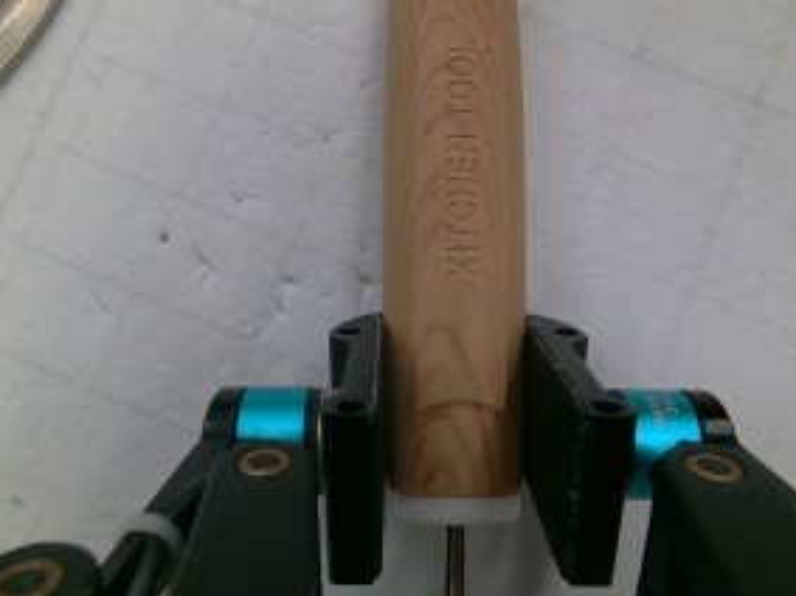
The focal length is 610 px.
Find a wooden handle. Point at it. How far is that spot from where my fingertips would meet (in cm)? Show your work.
Where the fingertips would meet: pixel (446, 377), depth ~ 11.4 cm
Wooden handle: pixel (454, 80), depth ~ 8.6 cm
Ahead = object depth - fingertip depth = 8.6 - 11.4 = -2.8 cm
Right of the fingertips ~ -0.1 cm
Down from the fingertips ~ -4.4 cm
Total distance = sqrt(ahead**2 + right**2 + down**2) = sqrt((-2.8)**2 + (-0.1)**2 + (-4.4)**2) = 5.2 cm
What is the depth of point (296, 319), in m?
0.11
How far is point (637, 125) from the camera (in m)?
0.12
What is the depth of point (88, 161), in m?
0.12
